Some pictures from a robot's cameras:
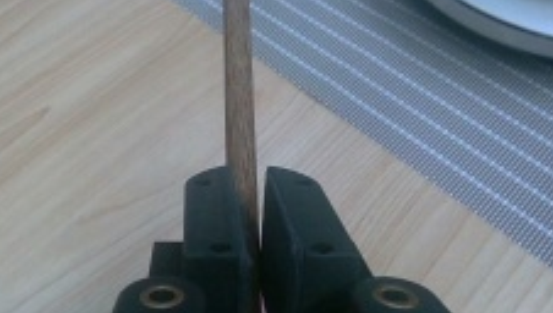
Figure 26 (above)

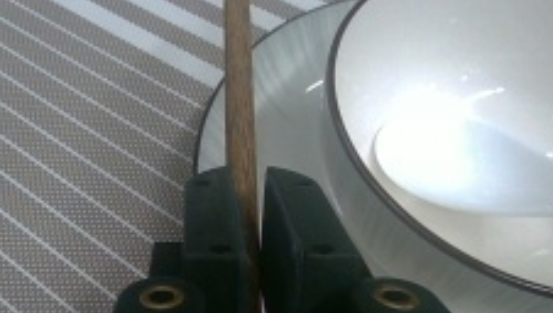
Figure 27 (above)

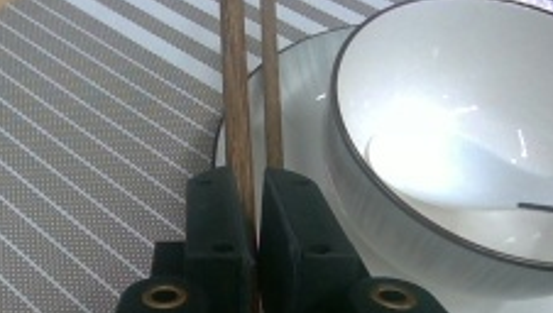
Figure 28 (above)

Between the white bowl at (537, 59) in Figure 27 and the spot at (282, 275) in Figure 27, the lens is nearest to the spot at (282, 275) in Figure 27.
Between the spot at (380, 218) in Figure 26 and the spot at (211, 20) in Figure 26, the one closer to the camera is the spot at (380, 218) in Figure 26.
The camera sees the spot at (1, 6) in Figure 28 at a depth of 29.8cm.
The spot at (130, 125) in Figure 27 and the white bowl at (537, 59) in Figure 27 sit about 15.2cm from each other.
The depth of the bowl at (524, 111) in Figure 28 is 21.9cm.
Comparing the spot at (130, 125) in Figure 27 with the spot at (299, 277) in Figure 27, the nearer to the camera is the spot at (299, 277) in Figure 27.
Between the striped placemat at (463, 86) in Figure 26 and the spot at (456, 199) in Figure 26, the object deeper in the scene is the striped placemat at (463, 86) in Figure 26.
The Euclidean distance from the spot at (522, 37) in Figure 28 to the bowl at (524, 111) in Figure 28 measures 2.8cm.
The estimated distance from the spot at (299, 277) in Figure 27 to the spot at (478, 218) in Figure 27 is 11.1cm.
